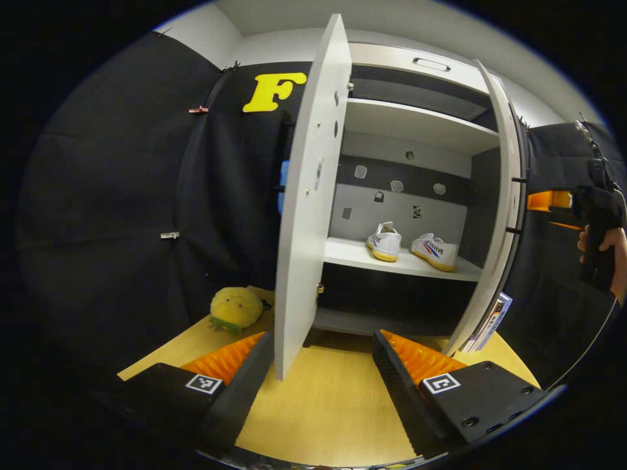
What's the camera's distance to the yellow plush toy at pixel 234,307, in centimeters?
56.8 centimeters

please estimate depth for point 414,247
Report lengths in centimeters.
59.1 centimeters

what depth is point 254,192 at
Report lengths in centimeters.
86.2 centimeters

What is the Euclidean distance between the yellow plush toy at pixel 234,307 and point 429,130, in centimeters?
86.5 centimeters

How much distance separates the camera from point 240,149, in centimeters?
83.5 centimeters

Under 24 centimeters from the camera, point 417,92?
No

